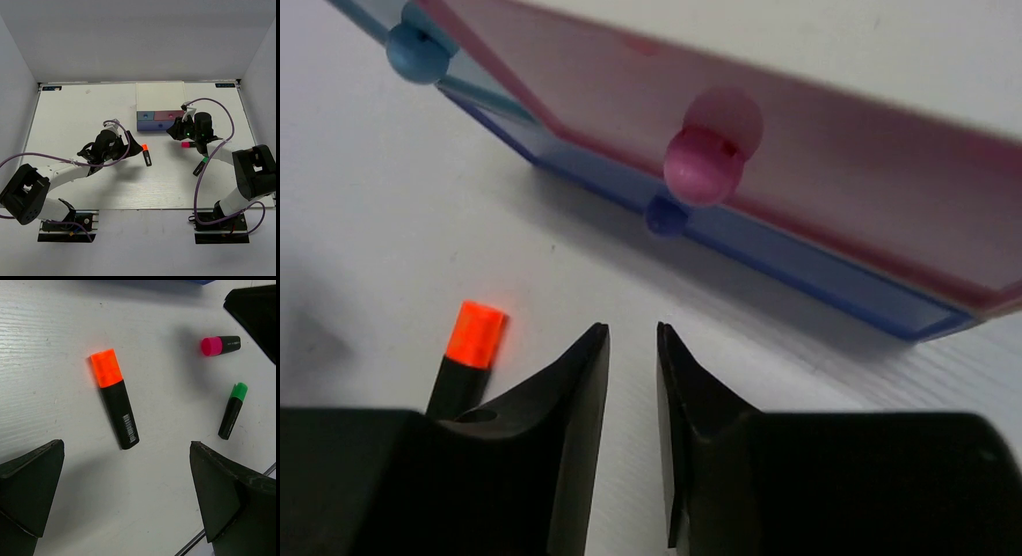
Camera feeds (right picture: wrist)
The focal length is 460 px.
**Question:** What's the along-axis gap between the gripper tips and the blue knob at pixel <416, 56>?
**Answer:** 6.8 cm

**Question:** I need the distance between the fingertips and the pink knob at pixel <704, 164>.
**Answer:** 6.7 cm

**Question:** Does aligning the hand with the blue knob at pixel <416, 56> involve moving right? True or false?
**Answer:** False

